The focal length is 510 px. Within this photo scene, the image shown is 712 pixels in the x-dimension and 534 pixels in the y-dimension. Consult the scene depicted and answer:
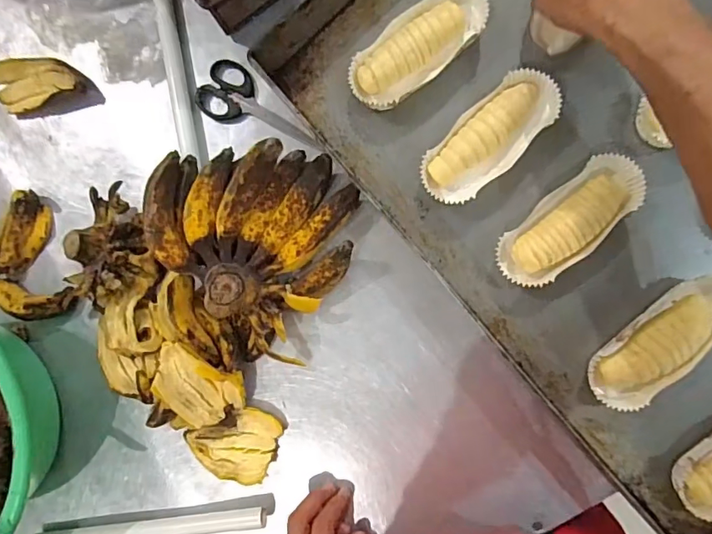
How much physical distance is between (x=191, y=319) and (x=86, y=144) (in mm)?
255

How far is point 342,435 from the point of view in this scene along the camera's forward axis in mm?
534

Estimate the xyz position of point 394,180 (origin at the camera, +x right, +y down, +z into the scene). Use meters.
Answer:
(0.039, -0.088, 0.532)

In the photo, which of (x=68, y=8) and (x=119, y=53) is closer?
(x=68, y=8)

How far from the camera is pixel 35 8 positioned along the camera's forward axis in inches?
20.01

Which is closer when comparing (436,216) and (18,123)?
(436,216)

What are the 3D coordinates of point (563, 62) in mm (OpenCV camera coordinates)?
(200, -196, 515)

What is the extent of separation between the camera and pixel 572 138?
0.51 m

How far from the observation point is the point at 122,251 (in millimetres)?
525

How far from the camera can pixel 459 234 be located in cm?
52.4

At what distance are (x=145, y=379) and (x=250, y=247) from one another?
189 mm

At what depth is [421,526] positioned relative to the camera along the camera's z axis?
0.52 m

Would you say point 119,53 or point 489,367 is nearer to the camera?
point 489,367

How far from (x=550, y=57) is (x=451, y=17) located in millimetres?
105

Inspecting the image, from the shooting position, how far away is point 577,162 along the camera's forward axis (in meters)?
0.51

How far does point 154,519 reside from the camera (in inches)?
20.93

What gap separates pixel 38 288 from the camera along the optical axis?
0.58m

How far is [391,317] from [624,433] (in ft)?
0.83

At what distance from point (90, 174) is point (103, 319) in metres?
0.17

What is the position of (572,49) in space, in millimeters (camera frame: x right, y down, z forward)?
(207, -207, 512)

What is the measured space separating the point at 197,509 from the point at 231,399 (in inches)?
5.37
